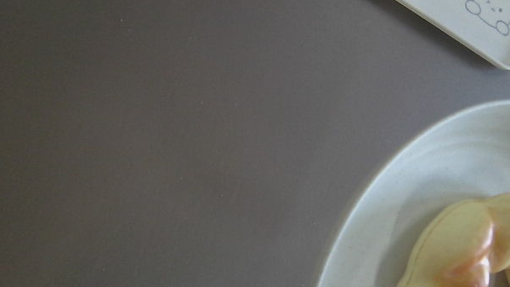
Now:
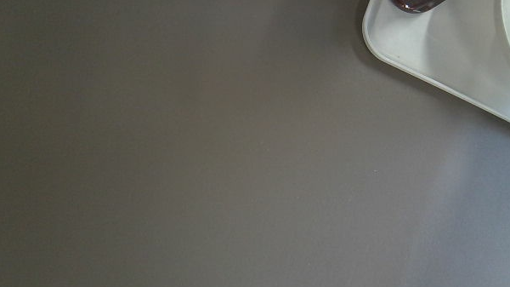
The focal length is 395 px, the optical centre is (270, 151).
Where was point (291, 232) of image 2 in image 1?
[158, 138]
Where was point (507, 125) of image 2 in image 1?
[433, 31]
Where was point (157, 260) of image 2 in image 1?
out of view
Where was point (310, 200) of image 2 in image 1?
[184, 99]
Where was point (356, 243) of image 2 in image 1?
[242, 155]
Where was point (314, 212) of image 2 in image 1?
[188, 115]
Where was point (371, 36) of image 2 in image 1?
out of view
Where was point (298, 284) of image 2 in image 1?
[165, 200]
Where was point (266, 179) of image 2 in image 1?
[124, 68]
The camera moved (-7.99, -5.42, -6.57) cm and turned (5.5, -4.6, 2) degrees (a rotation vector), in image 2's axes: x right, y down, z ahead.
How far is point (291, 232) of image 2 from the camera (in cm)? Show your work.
In image 1: (158, 138)
Lens distortion: small
Without the rotation = (158, 138) rotated by (-5.5, 4.6, -2) degrees = (192, 179)
Parallax in x = 192 - 291 = -99 px
Pixels from centre = 192 - 270 = -78 px
Depth = (focal length · move right - pixels from centre · move ahead) / parallax = (395 · (-7.99) - (-78) · (-6.57)) / (-99) = (-3156.05 - 512.46) / (-99) = -3668.51 / (-99) = 37.1 cm
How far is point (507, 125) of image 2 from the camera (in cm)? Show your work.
In image 1: (433, 31)
Lens distortion: small
Without the rotation = (433, 31) rotated by (-5.5, 4.6, -2) degrees = (463, 62)
Parallax in y = 62 - 125 = -63 px
Pixels from centre = 62 - 151 = -89 px
Depth = (focal length · move down - pixels from centre · move ahead) / parallax = (395 · (-5.42) - (-89) · (-6.57)) / (-63) = (-2140.9 - 584.73) / (-63) = -2725.63 / (-63) = 43.3 cm
